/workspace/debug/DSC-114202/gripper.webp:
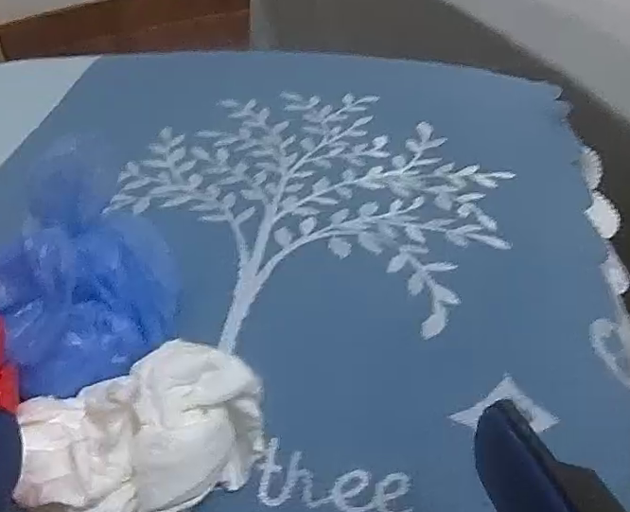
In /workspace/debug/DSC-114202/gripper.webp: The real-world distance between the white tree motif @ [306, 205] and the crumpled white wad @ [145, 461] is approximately 151 millimetres.
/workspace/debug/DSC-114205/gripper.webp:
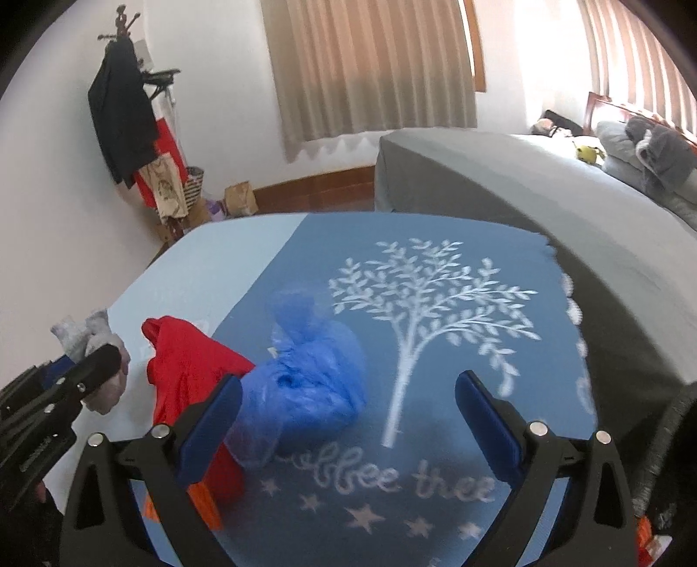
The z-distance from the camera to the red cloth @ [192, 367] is 148 millimetres.
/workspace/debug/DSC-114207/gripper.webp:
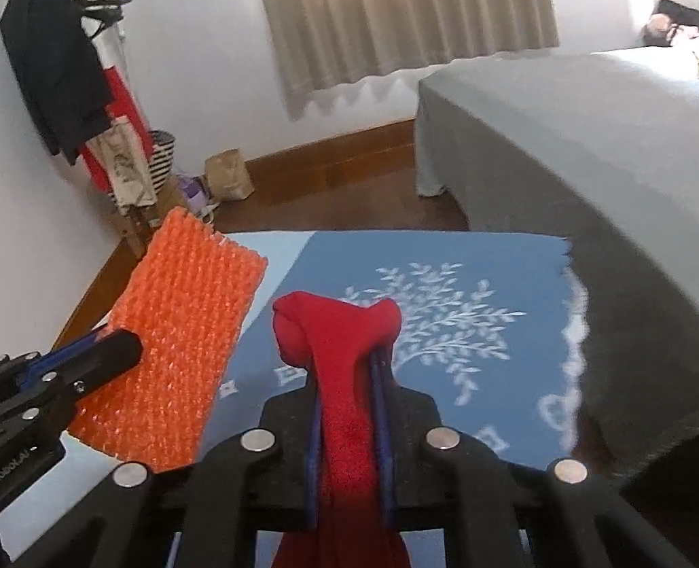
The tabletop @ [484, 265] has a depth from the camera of 433 millimetres.
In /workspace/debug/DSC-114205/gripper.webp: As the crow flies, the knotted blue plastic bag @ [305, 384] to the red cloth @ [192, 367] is 79 millimetres.
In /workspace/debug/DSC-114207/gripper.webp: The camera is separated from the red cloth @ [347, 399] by 104 millimetres.
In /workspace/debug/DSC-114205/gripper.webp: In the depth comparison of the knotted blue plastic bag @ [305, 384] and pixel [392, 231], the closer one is the knotted blue plastic bag @ [305, 384].
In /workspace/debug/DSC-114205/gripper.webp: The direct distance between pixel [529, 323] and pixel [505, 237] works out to 138 millimetres.
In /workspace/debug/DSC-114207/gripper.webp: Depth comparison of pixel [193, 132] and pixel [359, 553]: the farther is pixel [193, 132].
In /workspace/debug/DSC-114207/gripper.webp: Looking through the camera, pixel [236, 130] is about 2097 millimetres away.
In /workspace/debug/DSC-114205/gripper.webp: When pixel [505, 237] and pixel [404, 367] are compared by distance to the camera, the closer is pixel [404, 367].
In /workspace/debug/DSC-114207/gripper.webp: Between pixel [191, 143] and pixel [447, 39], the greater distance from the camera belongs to pixel [191, 143].
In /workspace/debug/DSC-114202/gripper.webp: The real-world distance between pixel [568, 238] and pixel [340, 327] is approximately 115 millimetres.
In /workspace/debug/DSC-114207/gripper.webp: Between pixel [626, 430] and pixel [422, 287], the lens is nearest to pixel [422, 287].
